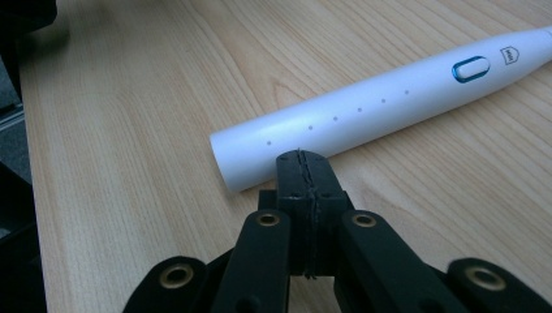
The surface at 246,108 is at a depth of 0.14 m.
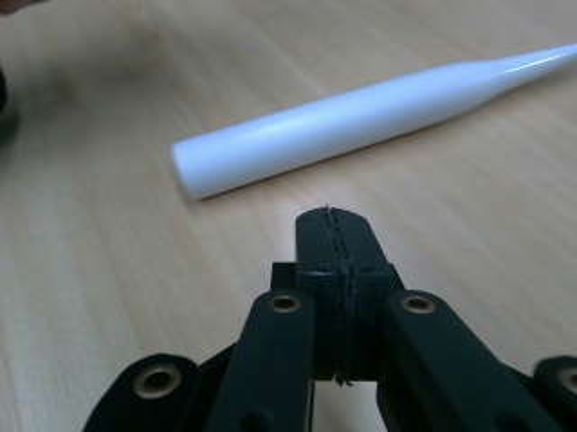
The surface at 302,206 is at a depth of 0.16 m.
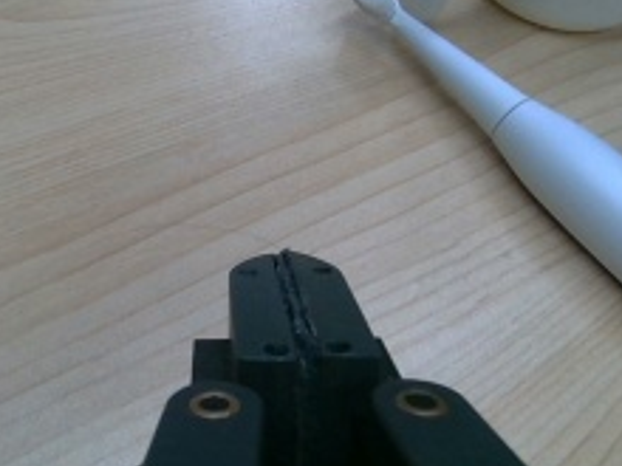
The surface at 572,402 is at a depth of 0.17 m.
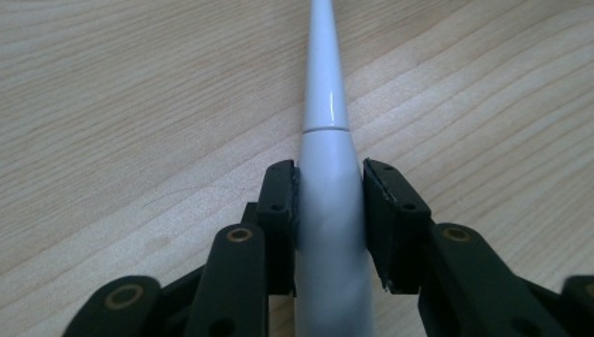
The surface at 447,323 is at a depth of 0.06 m.
